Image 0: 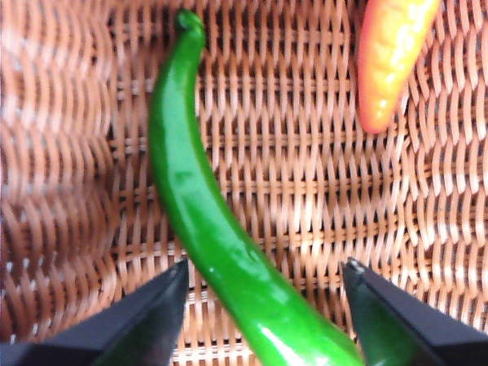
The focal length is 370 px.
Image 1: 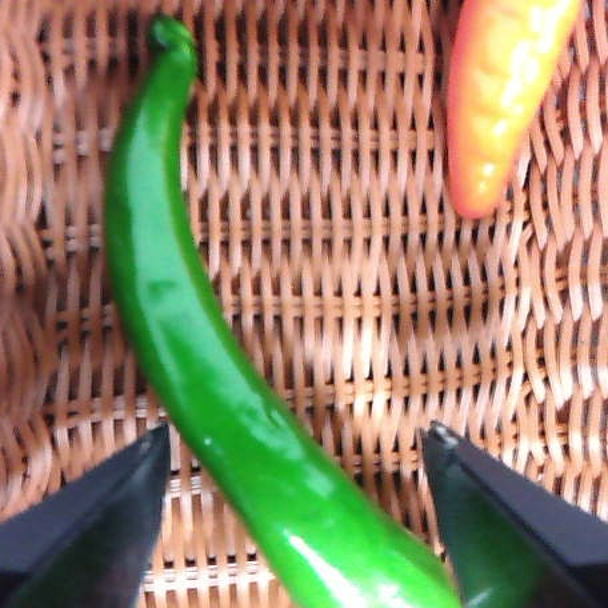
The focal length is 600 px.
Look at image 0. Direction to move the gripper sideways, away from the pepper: left.
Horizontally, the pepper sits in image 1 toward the right.
